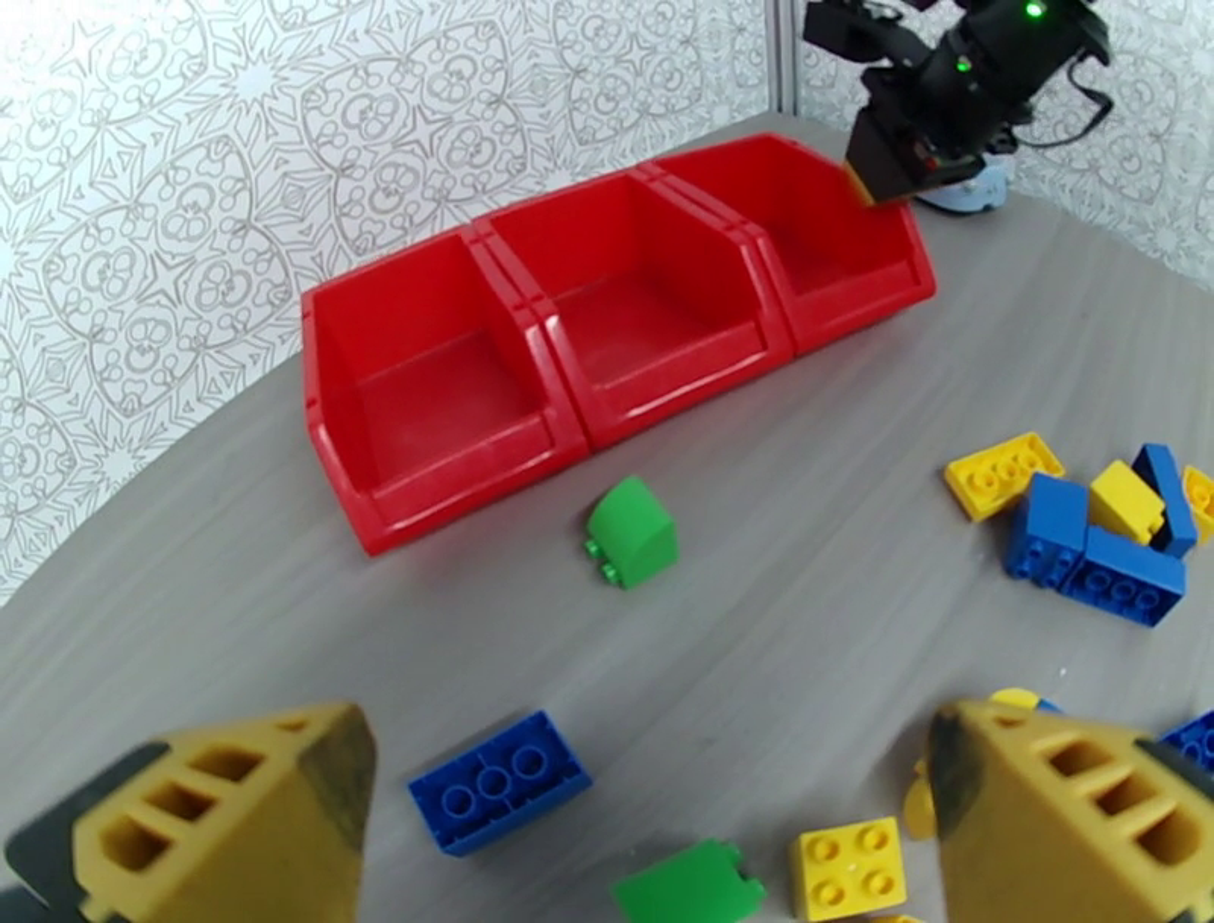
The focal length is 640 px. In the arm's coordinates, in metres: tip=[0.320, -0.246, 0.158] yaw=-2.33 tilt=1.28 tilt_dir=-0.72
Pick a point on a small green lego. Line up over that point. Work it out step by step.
Small green lego: pixel (635, 539)
Where the gripper would land: (683, 853)
Offset right in the picture ≈ -0.015 m
Offset up in the picture ≈ 0.132 m
Picture right, in the arm's axes = (cos(yaw), sin(yaw)) = (cos(-2.33), sin(-2.33)) = (-0.688, -0.725)
Picture up, in the arm's axes = (-sin(yaw), cos(yaw)) = (0.725, -0.688)
Move = offset right × picture right + offset up × picture up = -0.015 × (-0.688, -0.725) + 0.132 × (0.725, -0.688) = (0.106, -0.080) m
Goal = tip + move = (0.320, -0.246) + (0.106, -0.080) = (0.426, -0.326) m
Distance to move = √(0.106² + (-0.080)²) = 0.133 m
Lined up before moving (within 0.02 m)? 0.133 ≥ 0.02, so no
